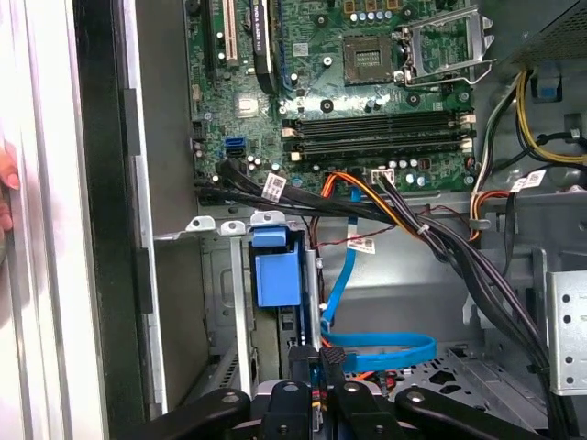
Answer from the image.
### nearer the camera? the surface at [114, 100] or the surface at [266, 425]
surface at [266, 425]

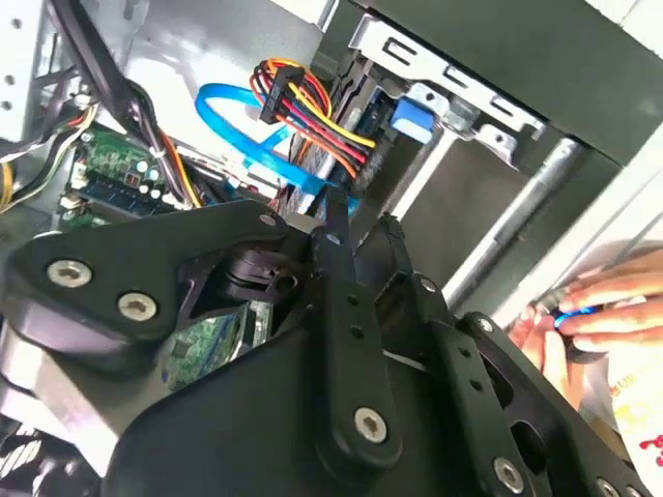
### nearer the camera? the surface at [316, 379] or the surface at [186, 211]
surface at [316, 379]

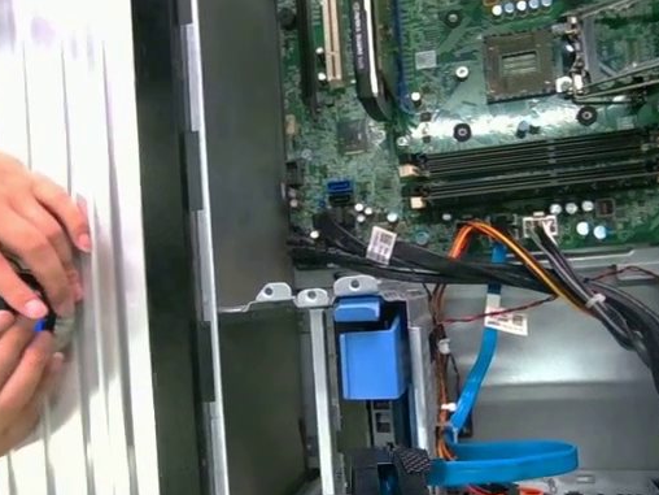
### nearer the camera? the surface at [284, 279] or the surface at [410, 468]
surface at [410, 468]

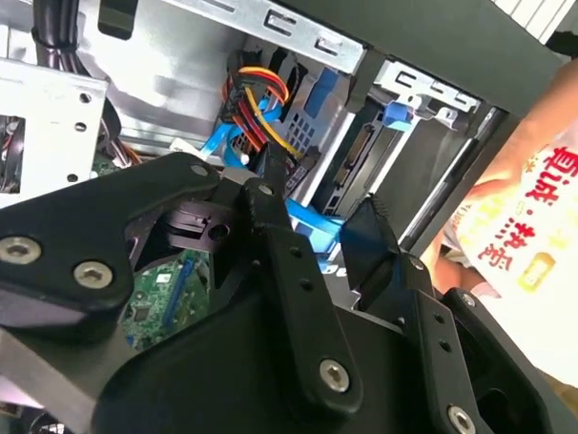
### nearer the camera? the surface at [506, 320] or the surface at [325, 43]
surface at [325, 43]

